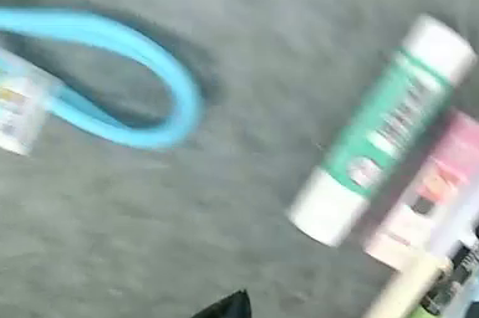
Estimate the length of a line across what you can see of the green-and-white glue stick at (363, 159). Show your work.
True size: about 8.3 cm
Endpoints: (311, 236), (452, 30)
Size in the image = sqrt((452 - 311)^2 + (236 - 30)^2) = 250 px
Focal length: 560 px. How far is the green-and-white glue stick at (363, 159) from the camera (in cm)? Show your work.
Distance from the camera = focal length * true size / size in the image = 560 * 8.3 / 250 = 18.6 cm
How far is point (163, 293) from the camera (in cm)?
22.3
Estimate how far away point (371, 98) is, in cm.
19.0
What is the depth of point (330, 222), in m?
0.199
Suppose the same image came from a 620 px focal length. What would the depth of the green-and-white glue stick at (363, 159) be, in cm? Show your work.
Distance from the camera = focal length * true size / size in the image = 620 * 8.3 / 250 = 20.6 cm
